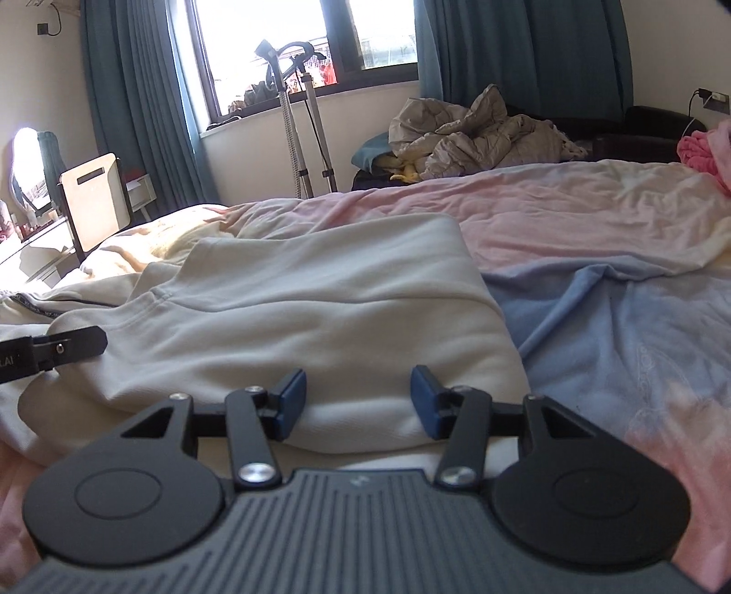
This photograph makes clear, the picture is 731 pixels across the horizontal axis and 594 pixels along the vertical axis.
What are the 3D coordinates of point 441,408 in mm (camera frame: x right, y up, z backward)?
(26, -35, -99)

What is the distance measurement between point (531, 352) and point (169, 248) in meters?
0.461

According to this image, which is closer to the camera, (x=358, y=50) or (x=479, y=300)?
(x=479, y=300)

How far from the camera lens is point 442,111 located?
121.9 cm

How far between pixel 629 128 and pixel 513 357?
193.9 cm

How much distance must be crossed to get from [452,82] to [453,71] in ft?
0.195

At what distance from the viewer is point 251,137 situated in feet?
5.171

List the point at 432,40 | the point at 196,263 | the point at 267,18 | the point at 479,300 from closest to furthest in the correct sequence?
the point at 479,300 → the point at 196,263 → the point at 432,40 → the point at 267,18

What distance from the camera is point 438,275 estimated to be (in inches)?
7.02

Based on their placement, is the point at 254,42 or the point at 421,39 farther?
the point at 254,42

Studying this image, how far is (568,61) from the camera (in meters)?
1.165

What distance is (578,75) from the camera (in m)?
1.194

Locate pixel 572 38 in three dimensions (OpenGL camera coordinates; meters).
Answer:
(1.078, 1.289, -1.090)

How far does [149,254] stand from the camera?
453mm

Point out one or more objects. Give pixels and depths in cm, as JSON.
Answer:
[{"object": "bed", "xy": [594, 219], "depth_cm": 36.3}]

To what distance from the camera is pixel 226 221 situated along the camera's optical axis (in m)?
0.490

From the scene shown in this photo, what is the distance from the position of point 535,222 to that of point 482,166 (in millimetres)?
787

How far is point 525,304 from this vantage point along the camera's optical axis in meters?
0.245
